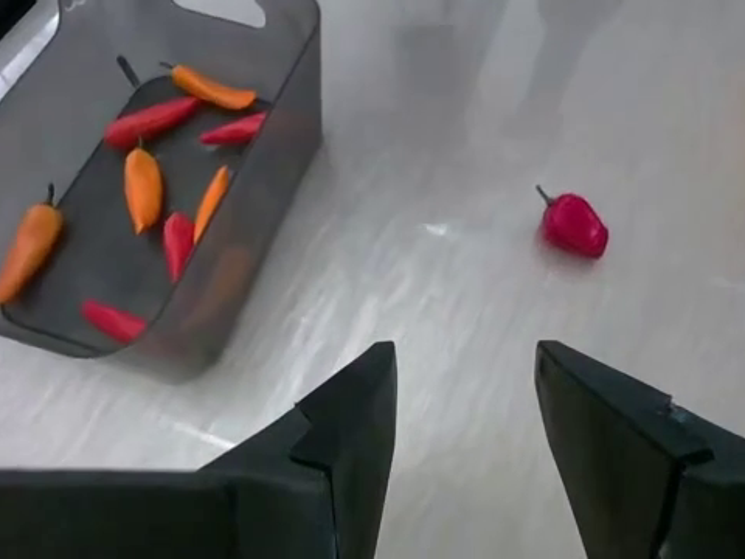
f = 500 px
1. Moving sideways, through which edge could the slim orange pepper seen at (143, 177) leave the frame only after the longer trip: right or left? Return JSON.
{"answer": "right"}
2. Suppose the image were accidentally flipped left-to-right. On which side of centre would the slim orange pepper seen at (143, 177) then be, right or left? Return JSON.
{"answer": "right"}
